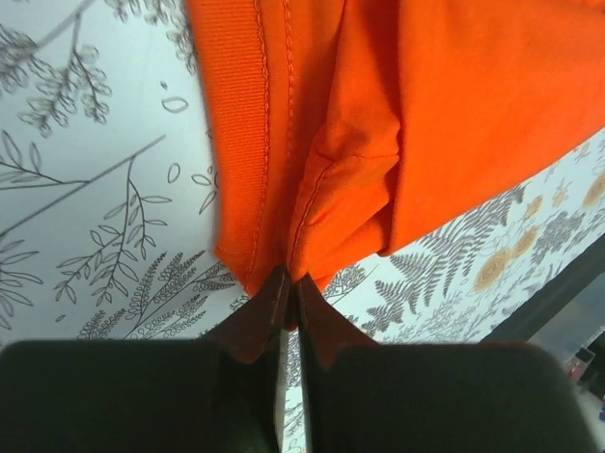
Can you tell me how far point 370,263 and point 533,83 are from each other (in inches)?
4.27

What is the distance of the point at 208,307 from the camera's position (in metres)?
0.151

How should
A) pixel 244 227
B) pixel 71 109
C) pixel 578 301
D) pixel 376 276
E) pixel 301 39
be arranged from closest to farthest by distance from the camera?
pixel 71 109 → pixel 301 39 → pixel 244 227 → pixel 376 276 → pixel 578 301

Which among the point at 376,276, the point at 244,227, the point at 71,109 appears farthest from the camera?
the point at 376,276

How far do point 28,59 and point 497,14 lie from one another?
0.488 ft

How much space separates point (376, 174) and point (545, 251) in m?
0.299

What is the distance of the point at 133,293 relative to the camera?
5.05 inches

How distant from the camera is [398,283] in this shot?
22.8cm

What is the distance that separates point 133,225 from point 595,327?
0.977m

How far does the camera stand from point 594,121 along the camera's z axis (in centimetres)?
19.4

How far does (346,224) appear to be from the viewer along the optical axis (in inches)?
5.55

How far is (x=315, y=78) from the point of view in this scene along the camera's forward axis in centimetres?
12.2

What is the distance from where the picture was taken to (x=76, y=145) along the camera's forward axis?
97 millimetres

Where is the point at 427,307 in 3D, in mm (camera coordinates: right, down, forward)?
(89, 58, 269)

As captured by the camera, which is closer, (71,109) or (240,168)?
(71,109)

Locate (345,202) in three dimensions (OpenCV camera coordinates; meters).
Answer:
(0.015, -0.008, 0.135)

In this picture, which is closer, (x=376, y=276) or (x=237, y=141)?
(x=237, y=141)

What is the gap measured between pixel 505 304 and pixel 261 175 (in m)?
0.328

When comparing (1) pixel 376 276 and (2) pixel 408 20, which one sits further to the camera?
(1) pixel 376 276

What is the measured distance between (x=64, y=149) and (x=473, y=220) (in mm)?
224

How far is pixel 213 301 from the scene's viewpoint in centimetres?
15.1

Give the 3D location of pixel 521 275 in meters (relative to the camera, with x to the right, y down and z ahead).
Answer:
(0.201, 0.045, 0.348)

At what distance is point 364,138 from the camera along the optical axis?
127mm
